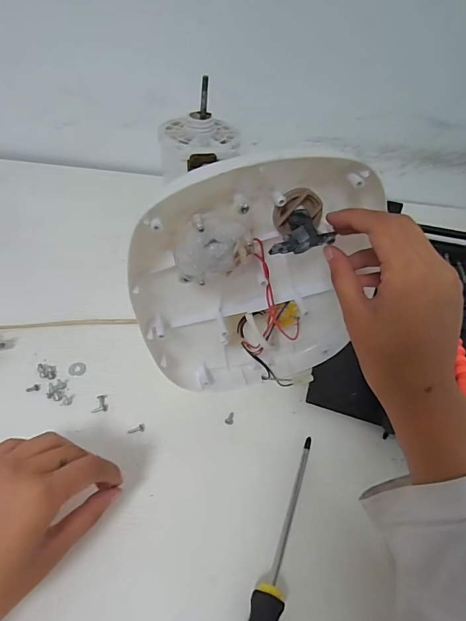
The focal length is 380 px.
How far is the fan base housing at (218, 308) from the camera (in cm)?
31.6
